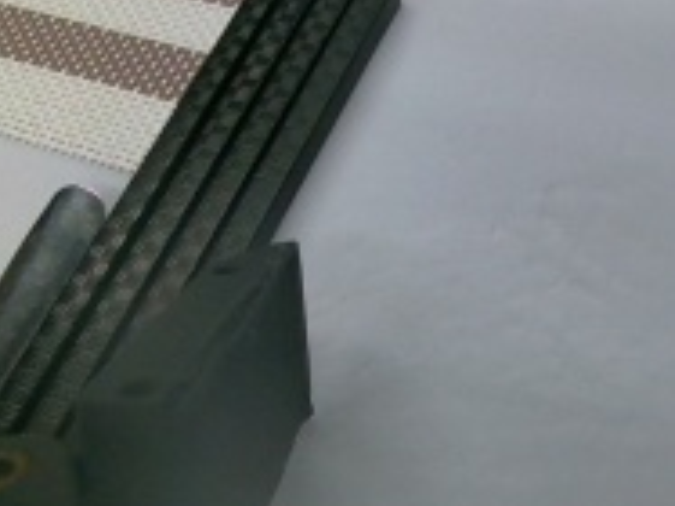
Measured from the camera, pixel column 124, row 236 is 12.7cm away.
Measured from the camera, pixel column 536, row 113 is 12.6cm away.
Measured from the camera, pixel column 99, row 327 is 12.1cm away.
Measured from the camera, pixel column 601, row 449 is 9.9cm away.
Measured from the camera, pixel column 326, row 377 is 11.3cm away.
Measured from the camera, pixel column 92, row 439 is 6.4cm away.
